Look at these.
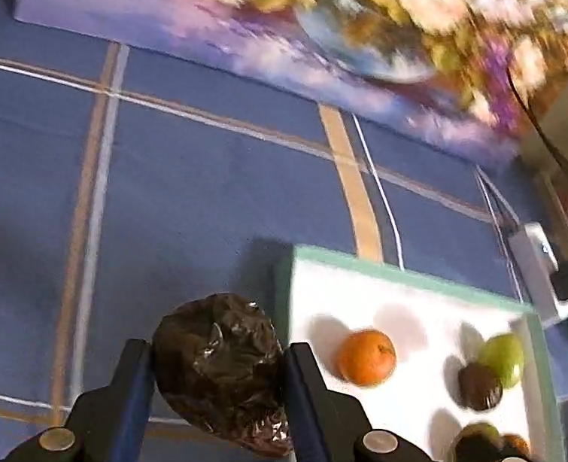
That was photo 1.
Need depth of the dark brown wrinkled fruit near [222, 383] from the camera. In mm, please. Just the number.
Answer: 105
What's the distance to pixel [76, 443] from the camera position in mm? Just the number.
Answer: 70
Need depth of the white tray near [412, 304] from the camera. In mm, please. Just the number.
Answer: 353
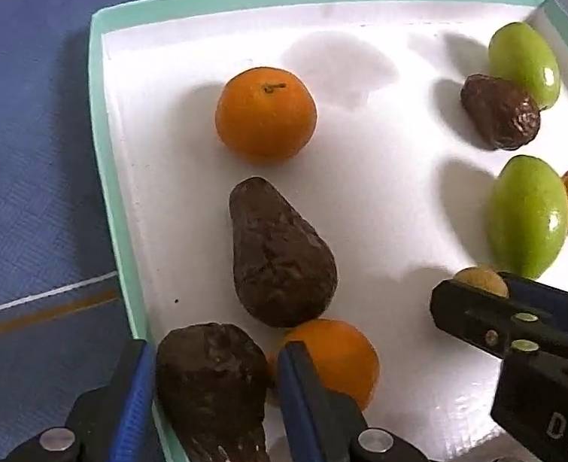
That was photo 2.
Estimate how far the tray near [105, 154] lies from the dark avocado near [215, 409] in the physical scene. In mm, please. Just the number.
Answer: 91
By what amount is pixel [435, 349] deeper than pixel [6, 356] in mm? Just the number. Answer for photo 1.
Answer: 153
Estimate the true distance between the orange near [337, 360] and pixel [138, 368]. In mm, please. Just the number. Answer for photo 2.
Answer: 60
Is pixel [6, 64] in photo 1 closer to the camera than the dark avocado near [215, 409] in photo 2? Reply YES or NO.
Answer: NO
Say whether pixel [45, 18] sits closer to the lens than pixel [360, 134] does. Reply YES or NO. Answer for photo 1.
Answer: YES
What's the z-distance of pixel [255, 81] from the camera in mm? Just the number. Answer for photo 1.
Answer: 405
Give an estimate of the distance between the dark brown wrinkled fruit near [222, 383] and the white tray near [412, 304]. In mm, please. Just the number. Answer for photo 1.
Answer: 275
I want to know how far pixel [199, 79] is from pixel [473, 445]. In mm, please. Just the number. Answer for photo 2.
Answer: 195
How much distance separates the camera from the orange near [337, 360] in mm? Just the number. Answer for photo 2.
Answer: 133
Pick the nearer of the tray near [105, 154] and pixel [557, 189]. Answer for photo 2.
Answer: tray near [105, 154]
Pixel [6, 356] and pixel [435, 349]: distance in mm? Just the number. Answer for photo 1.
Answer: 300
